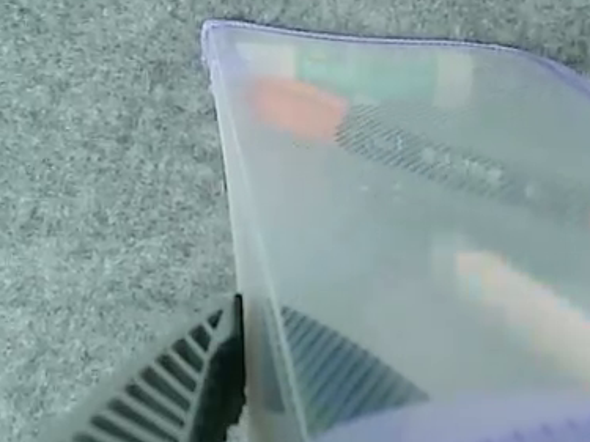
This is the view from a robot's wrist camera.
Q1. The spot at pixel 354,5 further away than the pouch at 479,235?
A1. yes

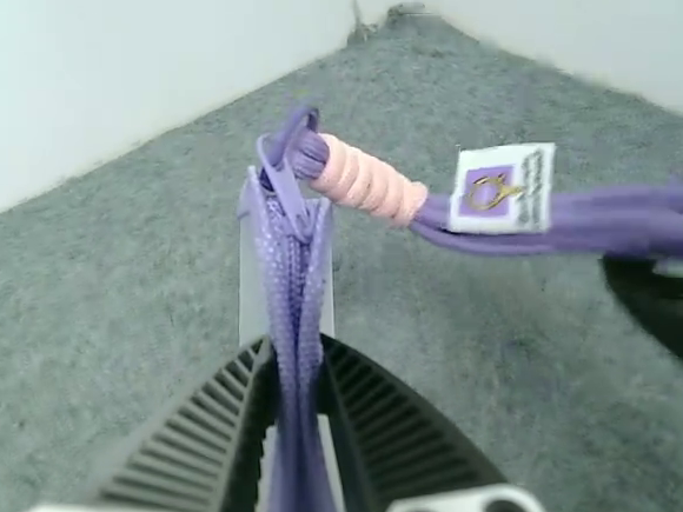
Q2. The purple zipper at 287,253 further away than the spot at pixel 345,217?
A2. no

